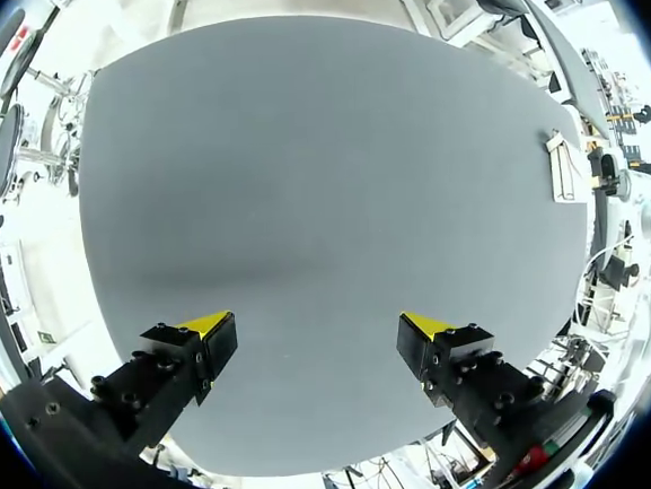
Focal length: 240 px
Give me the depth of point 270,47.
roughly 19.5 cm
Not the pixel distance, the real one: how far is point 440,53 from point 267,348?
roughly 45.8 cm
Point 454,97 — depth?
roughly 24.9 cm
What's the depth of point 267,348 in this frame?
roughly 23.8 cm
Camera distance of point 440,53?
roughly 23.8 cm
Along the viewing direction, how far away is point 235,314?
roughly 22.6 cm
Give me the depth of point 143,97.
roughly 17.1 cm
